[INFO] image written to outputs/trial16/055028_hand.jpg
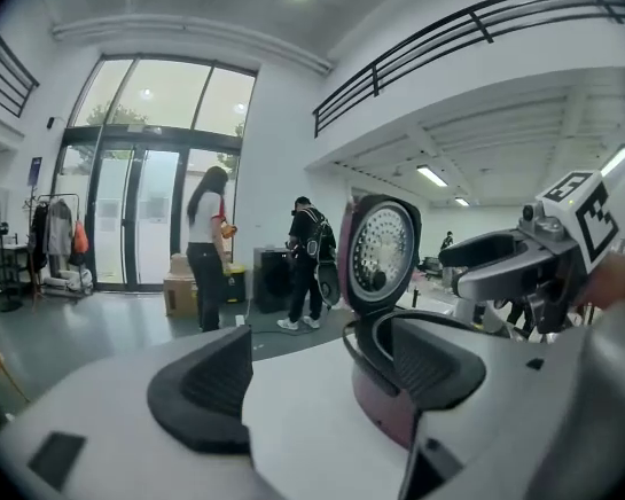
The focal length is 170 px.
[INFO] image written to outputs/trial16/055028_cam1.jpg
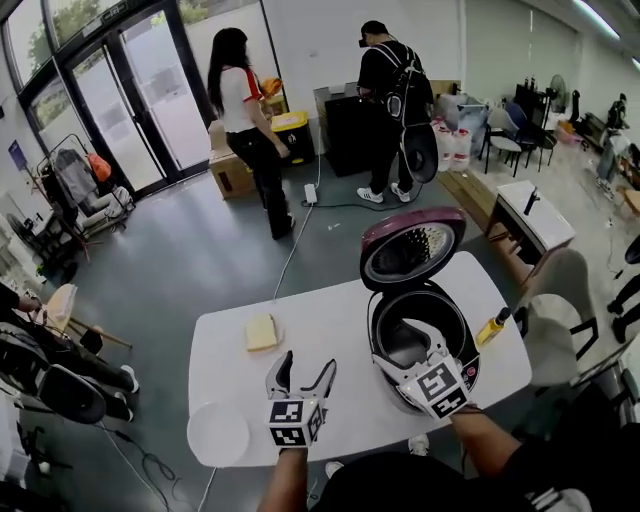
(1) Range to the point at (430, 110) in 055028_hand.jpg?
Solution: Relative to the camera, the point at (430, 110) in 055028_hand.jpg sits at a depth of 1.12 m.
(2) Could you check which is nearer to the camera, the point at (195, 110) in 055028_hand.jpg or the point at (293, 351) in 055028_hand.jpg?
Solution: Looking at the point at (195, 110) in 055028_hand.jpg and the point at (293, 351) in 055028_hand.jpg, what sits nearer the lens is the point at (293, 351) in 055028_hand.jpg.
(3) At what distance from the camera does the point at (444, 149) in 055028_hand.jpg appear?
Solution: The point at (444, 149) in 055028_hand.jpg is at a depth of 2.06 m.
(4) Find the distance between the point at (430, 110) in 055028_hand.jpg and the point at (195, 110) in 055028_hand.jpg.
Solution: Going straight from the point at (430, 110) in 055028_hand.jpg to the point at (195, 110) in 055028_hand.jpg covers 3.50 m.
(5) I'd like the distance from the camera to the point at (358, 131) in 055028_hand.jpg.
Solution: Measured from the camera, the point at (358, 131) in 055028_hand.jpg is 1.88 m away.
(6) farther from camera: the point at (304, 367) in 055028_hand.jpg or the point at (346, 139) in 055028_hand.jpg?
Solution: Between the point at (304, 367) in 055028_hand.jpg and the point at (346, 139) in 055028_hand.jpg, the object deeper in the scene is the point at (346, 139) in 055028_hand.jpg.
